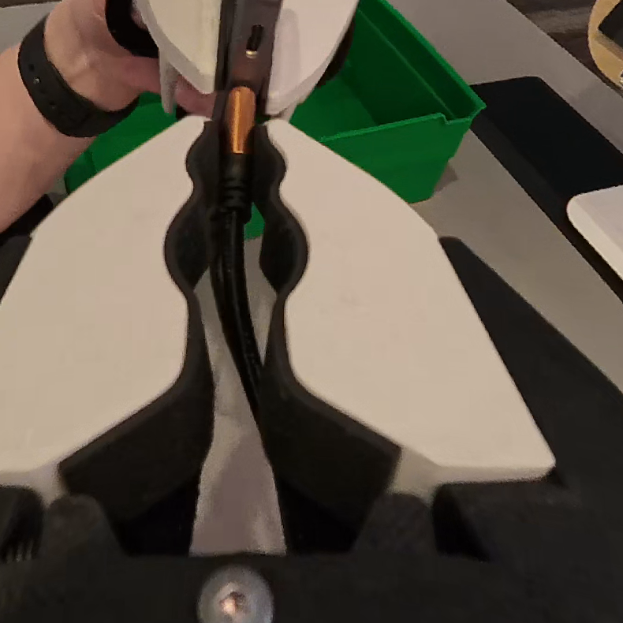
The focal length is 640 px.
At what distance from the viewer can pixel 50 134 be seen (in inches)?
12.86

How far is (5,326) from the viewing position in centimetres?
7.9

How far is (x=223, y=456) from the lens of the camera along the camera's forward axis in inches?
15.34

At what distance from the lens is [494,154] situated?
572 mm

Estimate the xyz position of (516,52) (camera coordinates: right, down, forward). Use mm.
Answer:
(226, -288, 680)

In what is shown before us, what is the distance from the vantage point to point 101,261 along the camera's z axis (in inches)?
3.48

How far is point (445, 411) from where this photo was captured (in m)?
0.08

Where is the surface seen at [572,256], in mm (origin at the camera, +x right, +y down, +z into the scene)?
(196, -48, 510)

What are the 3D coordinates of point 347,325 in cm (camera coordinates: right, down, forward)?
(0.4, 0.1, 8.4)

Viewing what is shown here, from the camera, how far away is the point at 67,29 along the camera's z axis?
27.0 cm

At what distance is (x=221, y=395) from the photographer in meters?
0.41

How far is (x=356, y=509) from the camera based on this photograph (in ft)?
0.26
